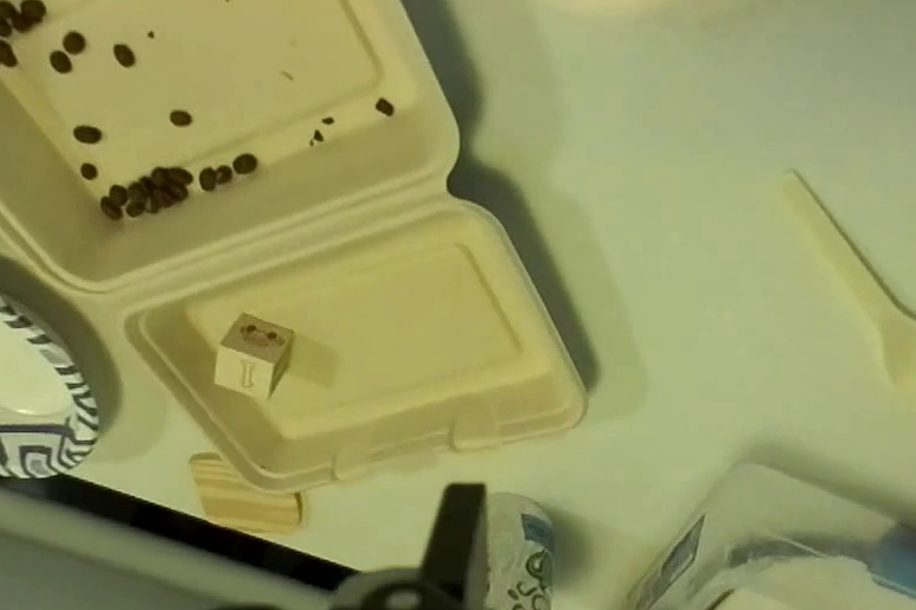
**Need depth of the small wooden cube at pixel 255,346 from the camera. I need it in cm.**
About 46.7 cm.

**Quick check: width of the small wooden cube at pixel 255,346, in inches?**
About 1.4 in.

